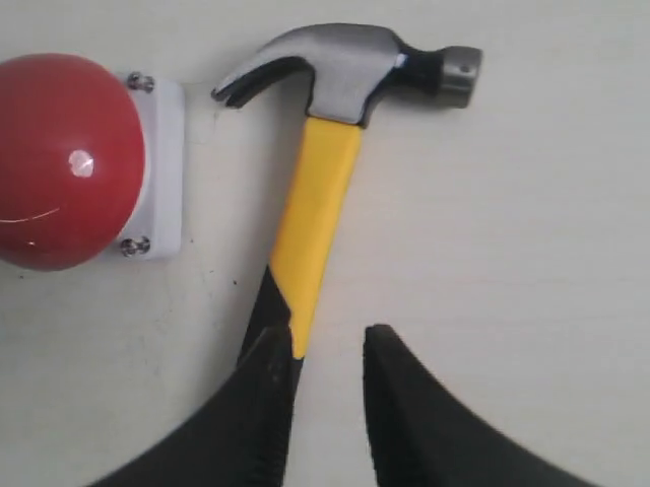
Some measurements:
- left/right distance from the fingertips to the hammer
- 1.3 cm right
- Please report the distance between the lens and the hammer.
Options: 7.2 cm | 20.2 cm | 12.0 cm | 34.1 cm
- 20.2 cm
